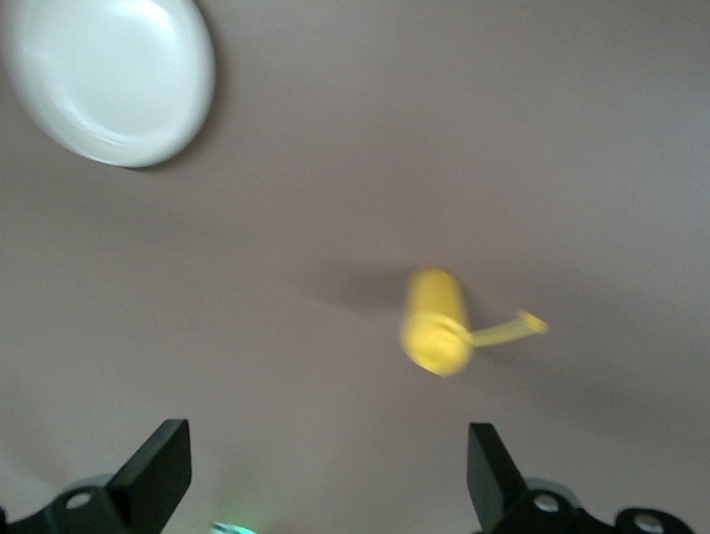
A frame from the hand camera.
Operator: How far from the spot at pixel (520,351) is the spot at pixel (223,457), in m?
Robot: They're about 0.399 meters apart.
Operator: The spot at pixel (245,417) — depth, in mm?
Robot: 598 millimeters or so.
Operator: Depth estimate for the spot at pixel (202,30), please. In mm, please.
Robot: The spot at pixel (202,30) sits about 462 millimeters away.
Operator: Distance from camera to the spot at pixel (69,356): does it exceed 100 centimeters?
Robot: Nope
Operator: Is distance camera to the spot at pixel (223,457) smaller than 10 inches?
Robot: Nope
